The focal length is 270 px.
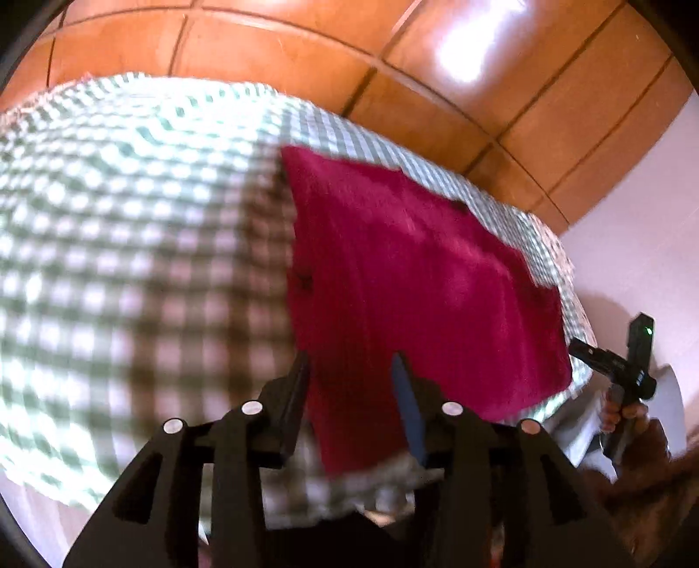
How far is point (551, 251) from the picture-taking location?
80.2 centimetres

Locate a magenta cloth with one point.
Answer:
(415, 280)

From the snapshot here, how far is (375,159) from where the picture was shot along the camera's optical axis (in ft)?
1.203

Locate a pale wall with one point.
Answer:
[647,219]

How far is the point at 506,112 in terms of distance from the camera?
0.500 m

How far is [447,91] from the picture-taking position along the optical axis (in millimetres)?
456

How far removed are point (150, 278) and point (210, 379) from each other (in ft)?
0.237

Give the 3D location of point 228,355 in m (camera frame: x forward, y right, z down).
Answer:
(0.136, -0.066, 0.033)

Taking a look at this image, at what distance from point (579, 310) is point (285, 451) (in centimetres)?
111.9

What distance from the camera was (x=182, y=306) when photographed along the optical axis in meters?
0.135

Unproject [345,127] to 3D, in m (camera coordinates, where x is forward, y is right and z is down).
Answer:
(0.396, -0.005, -0.285)

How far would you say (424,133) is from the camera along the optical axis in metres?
0.560

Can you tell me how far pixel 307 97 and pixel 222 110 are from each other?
0.885 feet

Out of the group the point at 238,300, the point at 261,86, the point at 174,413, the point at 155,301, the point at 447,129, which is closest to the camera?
the point at 174,413

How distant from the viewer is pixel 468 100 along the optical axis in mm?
477

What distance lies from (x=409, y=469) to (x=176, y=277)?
0.193 meters

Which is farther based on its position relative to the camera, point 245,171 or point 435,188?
point 435,188

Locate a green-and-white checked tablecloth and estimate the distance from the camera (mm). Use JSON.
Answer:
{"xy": [131, 245], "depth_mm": 132}

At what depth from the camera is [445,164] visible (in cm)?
65.0

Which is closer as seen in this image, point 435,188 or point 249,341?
point 249,341
